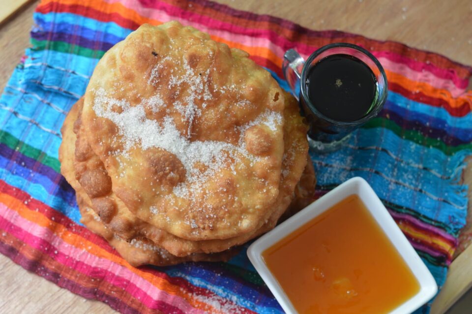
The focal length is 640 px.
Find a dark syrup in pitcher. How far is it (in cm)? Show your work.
Position in the image: (341, 87)
Endpoints: (310, 69), (372, 106)
Size in pixels = √((372 − 310)² + (106 − 69)²) = 72 px
Actual size ≈ 5.4 cm
Depth = focal length × actual size ÷ size in pixels = 640 × 5.4 ÷ 72 = 48.0 cm
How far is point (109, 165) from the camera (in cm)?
42.6
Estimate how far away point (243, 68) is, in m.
0.45
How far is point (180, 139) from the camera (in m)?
0.43
